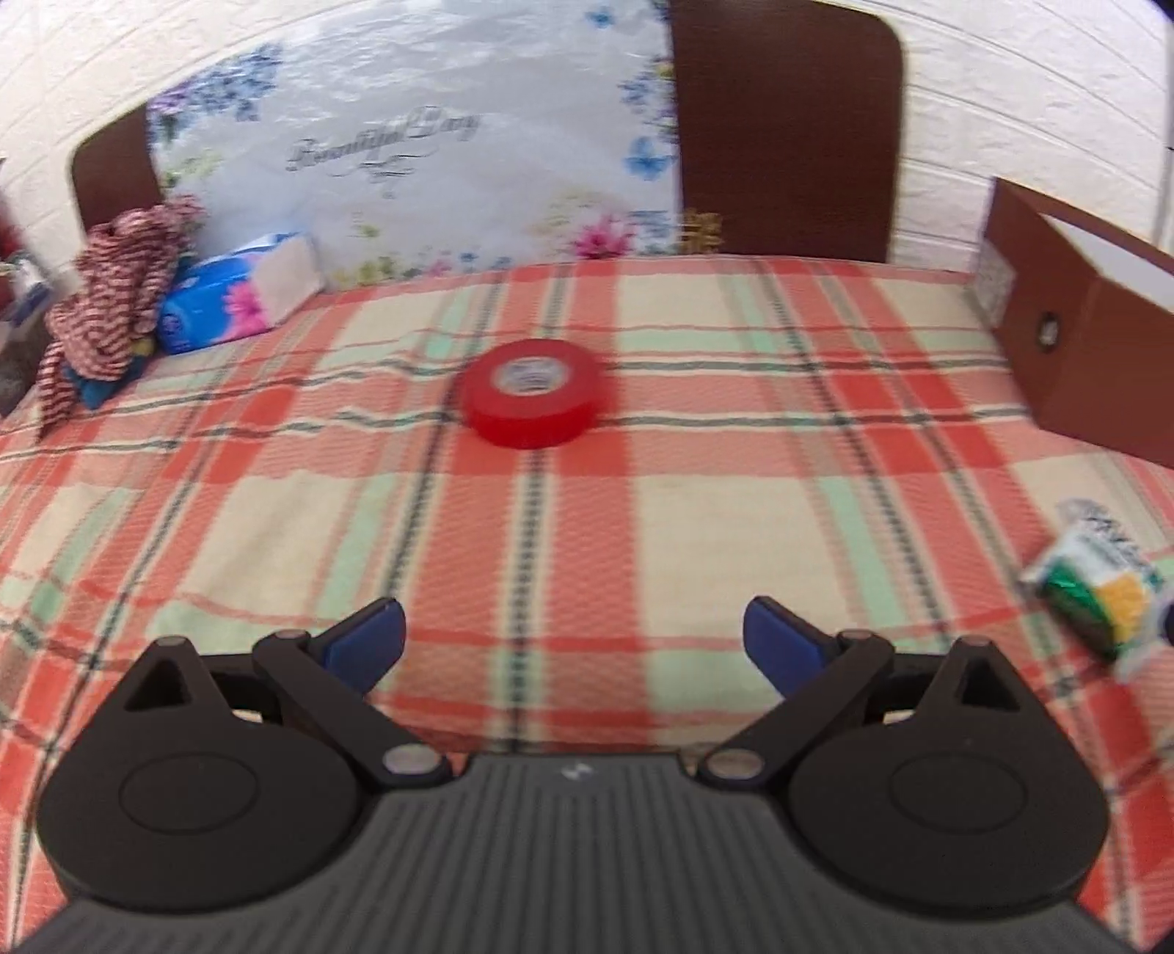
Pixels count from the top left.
[request] Would pushing the blue tissue pack away from the red tape roll send it rightward in this image?
[reply] No
[request] On a slide of this picture viewed from its printed side, which way from the red tape roll is the blue tissue pack, right or left?
[reply] Left
[request] Should the operator aim the camera further right or left to frame the red checked cloth at (117, 293) in the middle?
[reply] Left
